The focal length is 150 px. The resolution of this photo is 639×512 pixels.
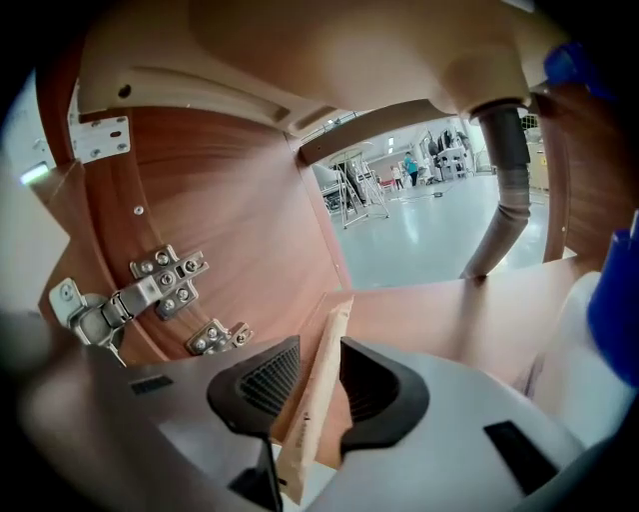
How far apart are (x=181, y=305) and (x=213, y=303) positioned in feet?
0.096

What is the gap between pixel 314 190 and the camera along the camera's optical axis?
309mm

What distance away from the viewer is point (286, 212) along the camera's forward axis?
0.220 meters

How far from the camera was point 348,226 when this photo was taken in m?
1.521

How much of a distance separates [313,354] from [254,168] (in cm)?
25.4

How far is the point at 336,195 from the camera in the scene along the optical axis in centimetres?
180.4

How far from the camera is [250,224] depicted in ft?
0.532

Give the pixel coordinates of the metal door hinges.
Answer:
[165,280]

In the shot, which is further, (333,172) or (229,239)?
(333,172)

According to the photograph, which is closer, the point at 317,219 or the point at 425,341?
the point at 425,341

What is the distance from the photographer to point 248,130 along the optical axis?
0.548 feet

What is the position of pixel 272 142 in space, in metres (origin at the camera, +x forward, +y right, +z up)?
(0.210, -0.079, 0.206)

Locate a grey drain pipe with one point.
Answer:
[504,189]

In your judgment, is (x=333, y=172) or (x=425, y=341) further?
(x=333, y=172)

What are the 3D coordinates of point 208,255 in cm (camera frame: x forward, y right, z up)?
(11.7, -9.8, 0.8)

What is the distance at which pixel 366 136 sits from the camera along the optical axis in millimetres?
220

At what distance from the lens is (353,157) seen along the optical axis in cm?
123.7

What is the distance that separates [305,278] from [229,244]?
0.416 feet

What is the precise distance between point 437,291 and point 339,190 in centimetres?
177.0
